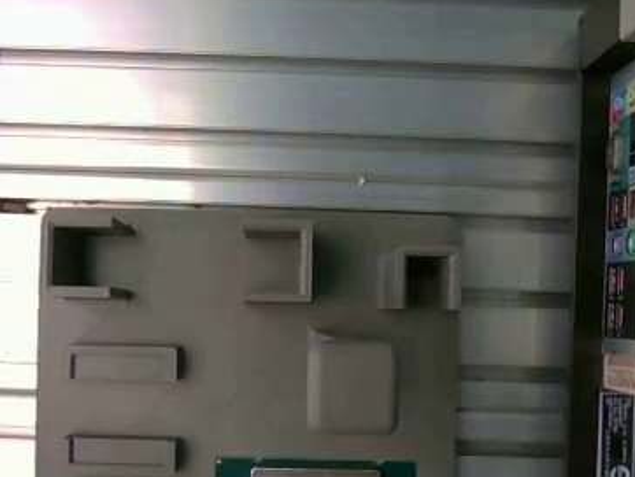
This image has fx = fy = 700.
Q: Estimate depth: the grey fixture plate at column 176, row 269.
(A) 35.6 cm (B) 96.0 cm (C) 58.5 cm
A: (A) 35.6 cm
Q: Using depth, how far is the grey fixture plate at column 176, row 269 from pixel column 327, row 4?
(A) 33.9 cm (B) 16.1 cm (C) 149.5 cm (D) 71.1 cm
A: (B) 16.1 cm
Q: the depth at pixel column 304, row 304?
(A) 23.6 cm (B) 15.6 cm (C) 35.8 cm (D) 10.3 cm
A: (C) 35.8 cm
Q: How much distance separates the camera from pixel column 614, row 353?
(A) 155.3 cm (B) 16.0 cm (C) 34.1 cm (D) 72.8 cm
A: (C) 34.1 cm
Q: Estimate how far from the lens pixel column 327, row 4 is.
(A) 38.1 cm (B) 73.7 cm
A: (A) 38.1 cm
